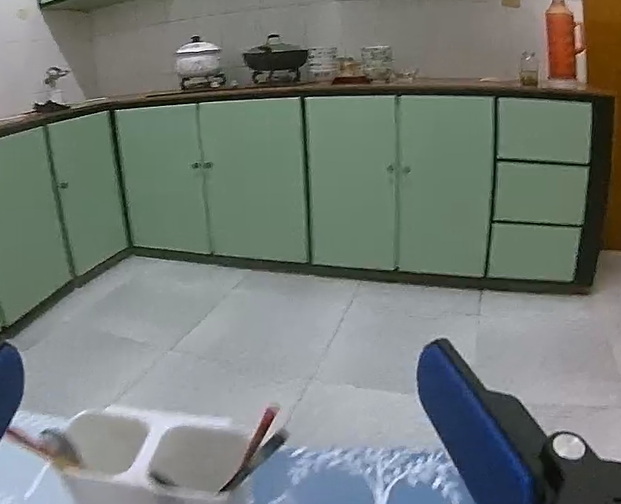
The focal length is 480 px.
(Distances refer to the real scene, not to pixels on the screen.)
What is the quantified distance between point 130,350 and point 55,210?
709mm

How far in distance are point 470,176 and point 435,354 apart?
5.648 feet

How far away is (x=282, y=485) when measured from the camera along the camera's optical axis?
43.4 centimetres

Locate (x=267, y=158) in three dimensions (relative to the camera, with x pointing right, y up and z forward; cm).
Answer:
(-17.2, 37.7, 192.8)

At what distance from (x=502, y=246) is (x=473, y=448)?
182.2cm

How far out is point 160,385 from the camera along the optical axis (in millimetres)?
1375

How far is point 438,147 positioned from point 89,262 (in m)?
1.565

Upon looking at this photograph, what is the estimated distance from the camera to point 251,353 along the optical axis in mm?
1535

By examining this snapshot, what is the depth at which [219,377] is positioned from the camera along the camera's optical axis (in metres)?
1.423

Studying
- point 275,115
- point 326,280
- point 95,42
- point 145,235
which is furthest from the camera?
point 95,42

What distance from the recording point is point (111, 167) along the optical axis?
2117mm

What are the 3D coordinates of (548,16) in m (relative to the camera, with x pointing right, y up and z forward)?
(0.957, 0.854, 1.530)

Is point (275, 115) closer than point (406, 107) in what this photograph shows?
No

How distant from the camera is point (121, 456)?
356 mm

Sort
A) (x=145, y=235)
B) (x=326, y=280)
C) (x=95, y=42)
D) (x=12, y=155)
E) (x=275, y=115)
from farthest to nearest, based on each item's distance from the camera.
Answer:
(x=95, y=42) → (x=145, y=235) → (x=326, y=280) → (x=275, y=115) → (x=12, y=155)

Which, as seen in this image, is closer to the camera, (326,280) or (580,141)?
(580,141)

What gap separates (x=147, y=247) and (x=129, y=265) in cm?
13.6

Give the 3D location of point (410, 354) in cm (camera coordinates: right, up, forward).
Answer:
(32.9, -32.8, 150.8)

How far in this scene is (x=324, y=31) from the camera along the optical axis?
216.1 cm

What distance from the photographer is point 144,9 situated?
2.360m

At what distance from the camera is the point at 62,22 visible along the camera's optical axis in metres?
2.257

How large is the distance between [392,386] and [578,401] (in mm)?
573

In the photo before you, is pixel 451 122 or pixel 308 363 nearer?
pixel 308 363
